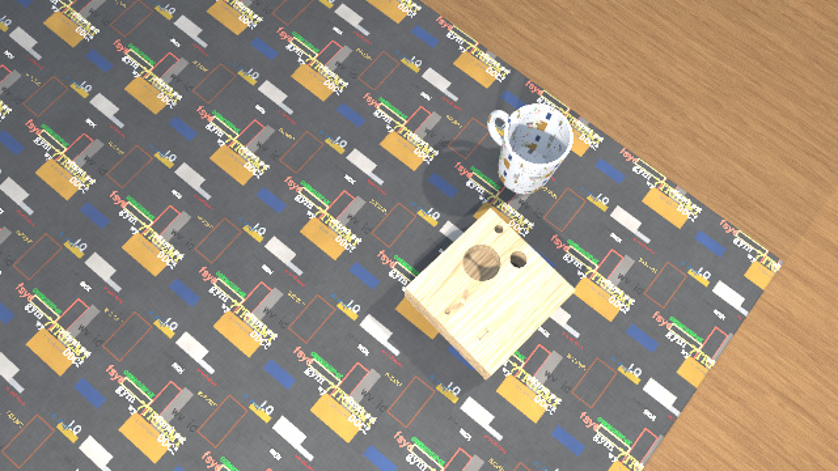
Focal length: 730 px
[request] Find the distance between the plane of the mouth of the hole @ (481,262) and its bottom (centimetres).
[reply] 2.9 cm
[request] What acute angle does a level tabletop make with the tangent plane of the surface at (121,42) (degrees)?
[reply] 0°
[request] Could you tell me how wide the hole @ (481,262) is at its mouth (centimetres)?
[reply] 4.7 cm
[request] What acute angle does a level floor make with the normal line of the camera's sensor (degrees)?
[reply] 73°
